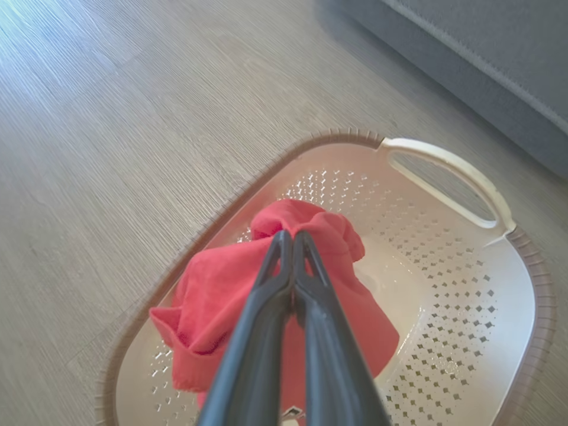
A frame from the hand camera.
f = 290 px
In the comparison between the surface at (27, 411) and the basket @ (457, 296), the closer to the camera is the basket @ (457, 296).
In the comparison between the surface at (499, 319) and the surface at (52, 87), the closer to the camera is the surface at (499, 319).
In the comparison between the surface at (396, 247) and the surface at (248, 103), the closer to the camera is the surface at (396, 247).
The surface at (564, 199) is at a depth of 37.1 centimetres.
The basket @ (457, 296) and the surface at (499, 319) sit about 4.8 centimetres from each other.
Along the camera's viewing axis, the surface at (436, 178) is 38.6 centimetres out.
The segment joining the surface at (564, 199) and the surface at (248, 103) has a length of 47.6 centimetres.
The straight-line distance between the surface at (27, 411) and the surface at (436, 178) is 57.4 centimetres.
